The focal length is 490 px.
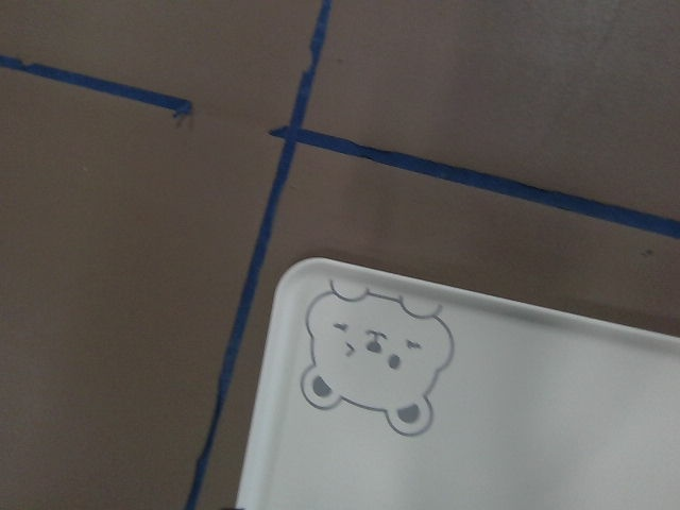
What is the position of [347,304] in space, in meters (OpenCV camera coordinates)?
(0.005, 0.035, 0.340)

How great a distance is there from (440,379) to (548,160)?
6.15 inches

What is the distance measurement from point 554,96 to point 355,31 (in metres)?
0.141

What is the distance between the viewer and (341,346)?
34.0cm

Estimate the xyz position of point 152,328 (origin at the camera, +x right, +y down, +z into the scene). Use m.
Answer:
(-0.148, 0.059, 0.386)

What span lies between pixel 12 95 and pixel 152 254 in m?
0.204

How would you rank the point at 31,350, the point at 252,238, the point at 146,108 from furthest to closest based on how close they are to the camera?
1. the point at 31,350
2. the point at 146,108
3. the point at 252,238

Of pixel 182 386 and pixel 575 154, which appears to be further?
pixel 182 386

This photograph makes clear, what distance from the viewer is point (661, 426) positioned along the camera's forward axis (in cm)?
28.7

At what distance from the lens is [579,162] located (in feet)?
0.998

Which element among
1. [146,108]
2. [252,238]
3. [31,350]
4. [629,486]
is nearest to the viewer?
[629,486]

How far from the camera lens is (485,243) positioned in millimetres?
318

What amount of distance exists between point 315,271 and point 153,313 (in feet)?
0.459

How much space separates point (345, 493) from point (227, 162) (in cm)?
25.2

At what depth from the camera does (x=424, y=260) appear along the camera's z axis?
1.077ft

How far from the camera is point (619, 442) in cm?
29.3

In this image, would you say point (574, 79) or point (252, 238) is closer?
point (574, 79)

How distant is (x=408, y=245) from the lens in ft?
1.087

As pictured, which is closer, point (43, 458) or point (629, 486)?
point (629, 486)

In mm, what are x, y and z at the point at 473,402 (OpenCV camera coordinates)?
(85, 96, 316)

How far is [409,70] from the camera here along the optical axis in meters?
0.335

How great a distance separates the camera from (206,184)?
14.77 inches

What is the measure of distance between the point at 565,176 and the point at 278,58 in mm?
216
